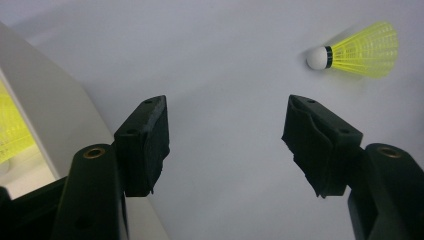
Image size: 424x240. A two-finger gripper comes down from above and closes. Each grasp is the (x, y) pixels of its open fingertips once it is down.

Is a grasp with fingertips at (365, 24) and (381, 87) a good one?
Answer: Yes

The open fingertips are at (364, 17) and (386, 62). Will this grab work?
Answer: No

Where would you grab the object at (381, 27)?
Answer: [[354, 22], [376, 91]]

